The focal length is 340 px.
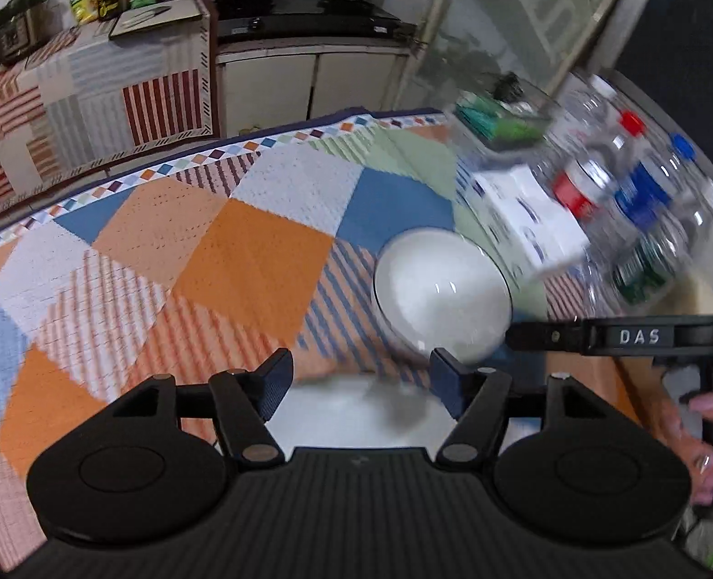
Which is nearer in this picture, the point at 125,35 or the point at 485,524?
the point at 485,524

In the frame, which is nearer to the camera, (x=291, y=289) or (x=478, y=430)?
(x=478, y=430)

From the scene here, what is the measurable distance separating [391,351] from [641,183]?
31.2 centimetres

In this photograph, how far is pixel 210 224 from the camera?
0.319 m

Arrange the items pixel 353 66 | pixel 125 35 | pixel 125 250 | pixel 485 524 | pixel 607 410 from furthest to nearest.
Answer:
1. pixel 353 66
2. pixel 125 35
3. pixel 125 250
4. pixel 607 410
5. pixel 485 524

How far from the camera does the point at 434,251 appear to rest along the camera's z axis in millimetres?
290

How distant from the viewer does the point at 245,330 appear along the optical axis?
0.274 meters

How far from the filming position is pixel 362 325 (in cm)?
29.6

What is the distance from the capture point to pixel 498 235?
0.353 metres

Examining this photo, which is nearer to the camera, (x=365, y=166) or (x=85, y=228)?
(x=85, y=228)

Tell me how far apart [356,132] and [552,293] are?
328 millimetres

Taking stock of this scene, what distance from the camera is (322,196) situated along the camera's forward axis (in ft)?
1.194

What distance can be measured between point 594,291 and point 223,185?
17.70 inches

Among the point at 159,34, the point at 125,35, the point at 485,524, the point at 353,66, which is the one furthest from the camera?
the point at 353,66

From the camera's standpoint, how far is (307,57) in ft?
3.110

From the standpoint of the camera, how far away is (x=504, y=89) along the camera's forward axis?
40.6 cm

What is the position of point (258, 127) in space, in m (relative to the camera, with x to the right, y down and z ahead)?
(-0.365, -0.596, 1.121)

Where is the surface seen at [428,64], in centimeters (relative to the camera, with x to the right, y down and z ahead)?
(23.8, -74.3, 92.9)

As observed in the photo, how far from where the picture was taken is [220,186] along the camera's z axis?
1.132 ft

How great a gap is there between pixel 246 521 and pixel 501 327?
0.248 metres

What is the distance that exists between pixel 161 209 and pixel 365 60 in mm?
1090

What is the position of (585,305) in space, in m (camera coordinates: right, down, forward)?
(0.284, 0.023, 0.353)

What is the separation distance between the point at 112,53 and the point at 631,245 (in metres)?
1.201
